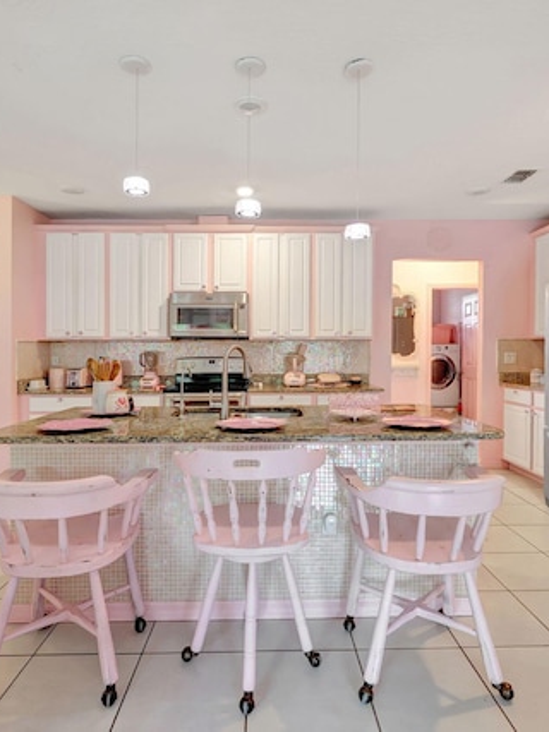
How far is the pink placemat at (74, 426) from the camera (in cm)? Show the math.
Opposite edges: (36, 428), (111, 424)
True size ≈ 32.2 cm
Size in pixels = √((111 − 36)² + (428 − 424)²) = 75 px
Focal length ≈ 490 px
Depth = focal length × true size ÷ size in pixels = 490 × 32.2 ÷ 75 = 210.4 cm
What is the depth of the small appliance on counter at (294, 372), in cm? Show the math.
Opposite edges: (294, 352), (294, 387)
True size ≈ 35.5 cm
Size in pixels = 387 − 352 = 35 px
Depth = focal length × true size ÷ size in pixels = 490 × 35.5 ÷ 35 = 497.0 cm
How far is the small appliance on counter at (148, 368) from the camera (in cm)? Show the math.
Opposite edges: (150, 350), (150, 390)
True size ≈ 39.6 cm
Size in pixels = 390 − 350 = 40 px
Depth = focal length × true size ÷ size in pixels = 490 × 39.6 ÷ 40 = 485.1 cm
